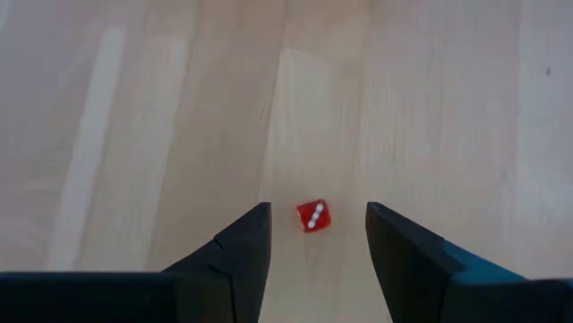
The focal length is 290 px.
range to the spot at (262, 121) = 5.7 inches
farther from viewpoint the spot at (65, 200) vs the spot at (339, 19) = the spot at (339, 19)
direct distance the spot at (262, 121)–the spot at (65, 200) = 3.8 inches
the spot at (531, 187) depth estimate = 6.1 inches
camera depth of the spot at (234, 85) = 5.7 inches
camera range to the spot at (377, 302) = 5.5 inches
estimated depth of the spot at (526, 227) = 6.0 inches
